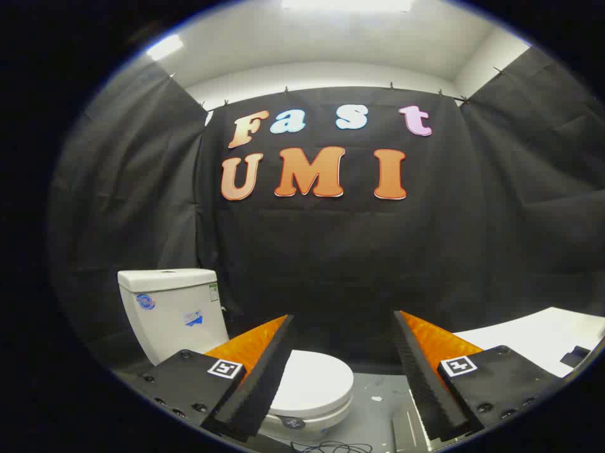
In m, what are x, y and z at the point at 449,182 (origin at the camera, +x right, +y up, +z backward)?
(0.786, 0.298, -0.902)

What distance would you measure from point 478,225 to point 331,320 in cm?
106.2

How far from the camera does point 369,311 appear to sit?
102.2 cm

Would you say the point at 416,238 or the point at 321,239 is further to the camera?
the point at 321,239

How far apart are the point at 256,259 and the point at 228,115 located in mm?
1428

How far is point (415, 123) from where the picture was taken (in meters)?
1.002

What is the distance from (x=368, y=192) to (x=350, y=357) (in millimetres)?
1178

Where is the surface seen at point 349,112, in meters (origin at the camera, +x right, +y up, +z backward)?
(0.264, 0.871, -1.151)

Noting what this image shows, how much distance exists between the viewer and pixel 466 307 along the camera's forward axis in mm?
800

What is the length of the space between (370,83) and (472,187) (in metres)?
1.158

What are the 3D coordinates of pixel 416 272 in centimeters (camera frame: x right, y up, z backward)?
(59.3, -27.9, -94.6)

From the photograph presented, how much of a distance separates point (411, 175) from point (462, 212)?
0.370 metres

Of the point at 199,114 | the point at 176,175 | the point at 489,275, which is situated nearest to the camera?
the point at 489,275

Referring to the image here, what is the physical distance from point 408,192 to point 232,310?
1.473 m

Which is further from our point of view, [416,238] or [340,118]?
[340,118]

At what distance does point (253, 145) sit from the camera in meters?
1.358

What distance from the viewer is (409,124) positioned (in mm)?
1015

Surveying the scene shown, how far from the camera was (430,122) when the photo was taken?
0.968 m

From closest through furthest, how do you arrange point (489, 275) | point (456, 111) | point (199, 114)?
point (489, 275) < point (456, 111) < point (199, 114)

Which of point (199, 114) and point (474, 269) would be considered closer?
point (474, 269)

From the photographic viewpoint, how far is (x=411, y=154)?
3.267 feet

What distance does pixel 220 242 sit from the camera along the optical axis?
137.9 cm

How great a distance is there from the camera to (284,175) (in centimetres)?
123.7
